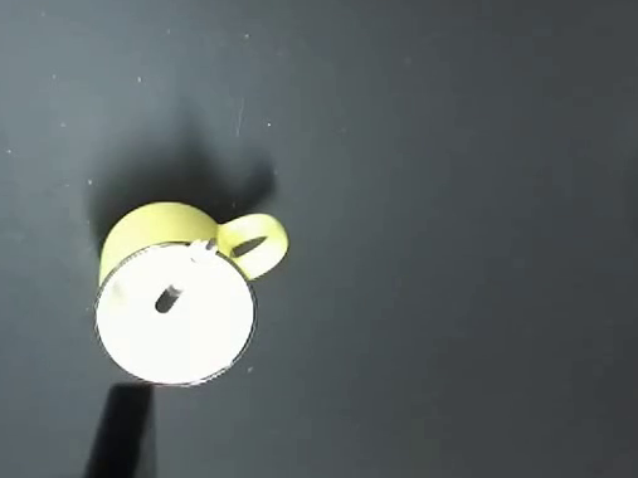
The spot at <259, 196> has a depth from the camera of 61.1 centimetres.
The spot at <468, 203> has a depth from the camera of 64.7 centimetres.
The spot at <279, 151> has a depth from the camera of 60.2 centimetres.
The spot at <565, 466> has a depth from the camera of 76.4 centimetres.
The spot at <81, 111> has a depth from the camera of 56.3 centimetres.
The spot at <139, 245> has a depth from the camera of 53.6 centimetres.
From where the picture was taken, the spot at <619, 400> is about 74.7 centimetres away.
The spot at <259, 196> lies at a distance from the spot at <81, 111> of about 12.7 centimetres.
